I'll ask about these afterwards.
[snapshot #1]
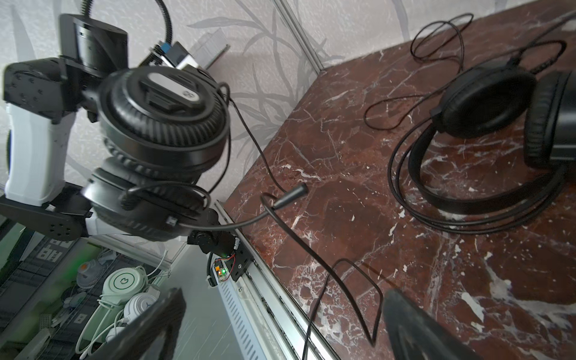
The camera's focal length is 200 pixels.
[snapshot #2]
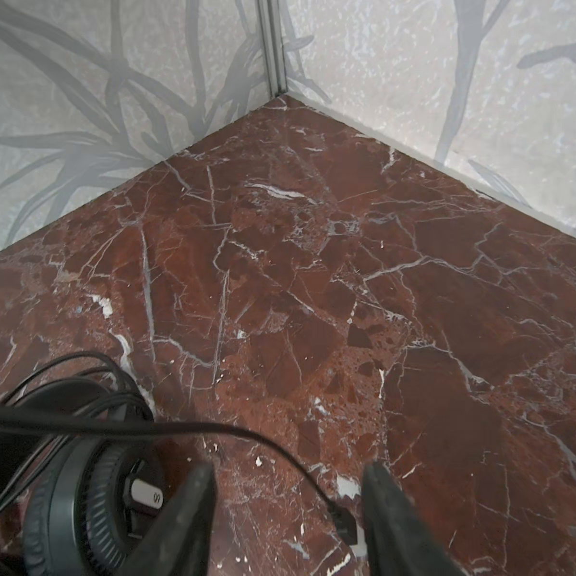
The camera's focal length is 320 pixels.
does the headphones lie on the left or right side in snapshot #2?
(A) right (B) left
(B) left
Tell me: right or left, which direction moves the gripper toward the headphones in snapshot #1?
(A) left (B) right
(A) left
